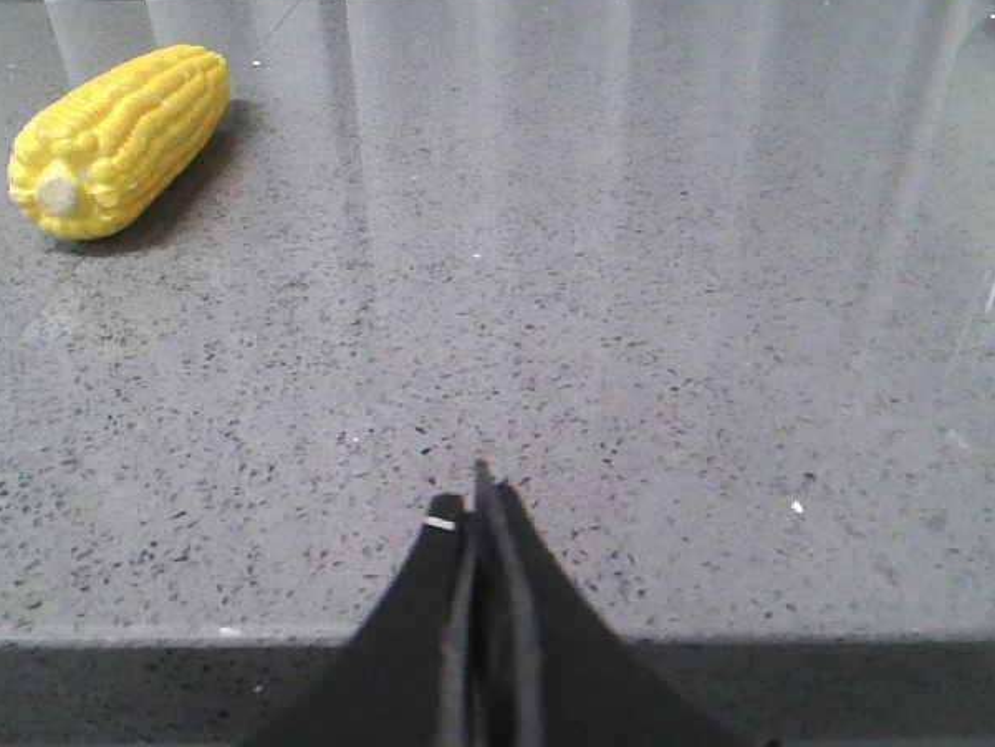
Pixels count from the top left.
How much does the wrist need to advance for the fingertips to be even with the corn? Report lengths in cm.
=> About 19.8 cm.
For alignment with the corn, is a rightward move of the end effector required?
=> No.
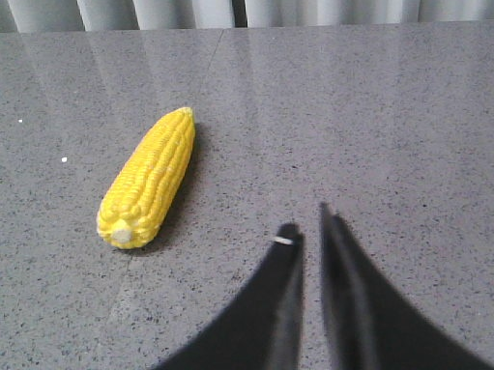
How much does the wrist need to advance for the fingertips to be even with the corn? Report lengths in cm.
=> About 21.3 cm.
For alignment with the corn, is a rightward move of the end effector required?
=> No.
